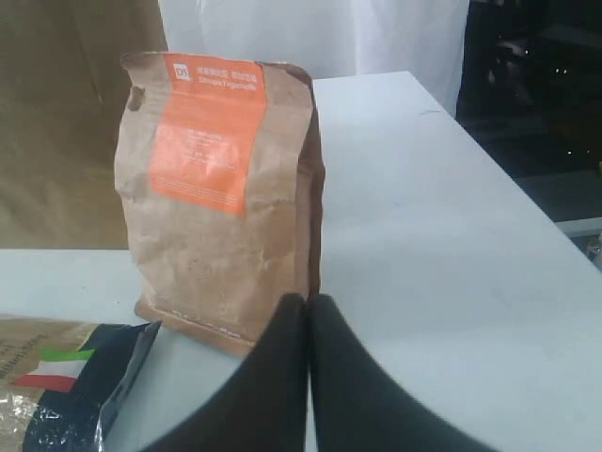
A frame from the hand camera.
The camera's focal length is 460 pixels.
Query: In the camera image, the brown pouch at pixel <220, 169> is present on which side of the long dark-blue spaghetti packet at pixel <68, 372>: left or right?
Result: right
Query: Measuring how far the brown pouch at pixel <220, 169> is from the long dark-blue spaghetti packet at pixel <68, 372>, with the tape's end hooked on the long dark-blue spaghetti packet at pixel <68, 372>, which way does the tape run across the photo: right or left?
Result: right
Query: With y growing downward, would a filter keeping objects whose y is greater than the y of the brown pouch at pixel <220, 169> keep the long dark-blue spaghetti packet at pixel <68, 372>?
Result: yes
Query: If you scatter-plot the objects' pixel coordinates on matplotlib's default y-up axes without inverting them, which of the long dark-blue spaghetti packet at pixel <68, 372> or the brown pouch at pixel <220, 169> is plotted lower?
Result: the brown pouch
